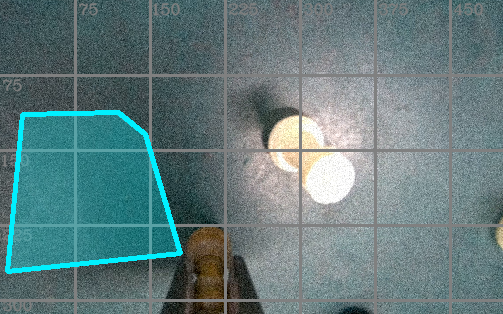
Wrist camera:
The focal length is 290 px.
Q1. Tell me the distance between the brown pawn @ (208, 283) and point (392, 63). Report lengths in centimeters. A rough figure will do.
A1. 8 centimeters

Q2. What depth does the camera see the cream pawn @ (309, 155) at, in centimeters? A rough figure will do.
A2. 8 centimeters

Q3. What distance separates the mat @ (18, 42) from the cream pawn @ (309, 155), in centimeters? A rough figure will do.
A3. 8 centimeters

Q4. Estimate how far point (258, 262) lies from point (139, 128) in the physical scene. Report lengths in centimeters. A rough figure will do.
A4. 6 centimeters

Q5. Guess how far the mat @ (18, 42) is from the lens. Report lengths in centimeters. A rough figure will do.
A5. 7 centimeters

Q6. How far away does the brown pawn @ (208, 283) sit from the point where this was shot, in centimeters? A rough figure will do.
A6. 9 centimeters

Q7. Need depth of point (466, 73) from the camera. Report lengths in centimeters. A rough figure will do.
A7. 10 centimeters

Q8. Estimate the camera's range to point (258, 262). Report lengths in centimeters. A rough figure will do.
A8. 11 centimeters

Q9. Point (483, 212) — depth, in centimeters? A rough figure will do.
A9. 13 centimeters

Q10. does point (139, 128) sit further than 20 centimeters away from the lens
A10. No

